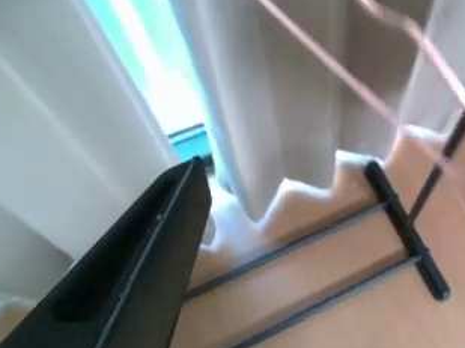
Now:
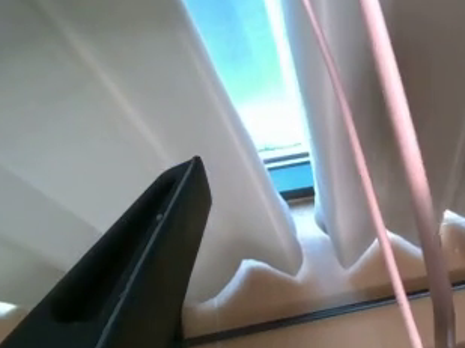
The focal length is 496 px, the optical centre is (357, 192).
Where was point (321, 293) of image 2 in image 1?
[238, 250]
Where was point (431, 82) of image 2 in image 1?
[291, 10]
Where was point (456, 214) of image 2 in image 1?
[347, 152]
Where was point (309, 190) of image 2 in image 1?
[209, 158]
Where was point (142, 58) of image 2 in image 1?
[17, 19]
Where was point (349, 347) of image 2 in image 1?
[277, 291]
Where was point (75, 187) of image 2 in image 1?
out of view
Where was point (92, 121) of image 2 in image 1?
out of view
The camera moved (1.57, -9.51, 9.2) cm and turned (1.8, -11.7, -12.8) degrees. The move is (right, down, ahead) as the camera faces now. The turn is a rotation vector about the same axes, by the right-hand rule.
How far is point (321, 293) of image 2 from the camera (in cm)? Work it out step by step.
Same point in image 1: (238, 250)
Lens distortion: small
Without the rotation = (238, 250) rotated by (-1.8, 11.7, 12.8) degrees = (329, 248)
Disparity in y = 248 - 293 = -45 px
Pixels from centre = 248 - 192 = 56 px
Depth = (focal length * move down - pixels from centre * move ahead) / disparity = (496 * (-9.51) - 56 * 9.2) / (-45) = (-4716.96 - 515.2) / (-45) = -5232.16 / (-45) = 116.3 cm
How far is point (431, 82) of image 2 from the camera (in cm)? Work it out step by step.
Same point in image 1: (291, 10)
Lens distortion: small
Without the rotation = (291, 10) rotated by (-1.8, 11.7, 12.8) degrees = (432, 28)
Disparity in y = 28 - 82 = -54 px
Pixels from centre = 28 - 192 = -164 px
Depth = (focal length * move down - pixels from centre * move ahead) / disparity = (496 * (-9.51) - (-164) * 9.2) / (-54) = (-4716.96 - (-1508.8)) / (-54) = -3208.16 / (-54) = 59.4 cm
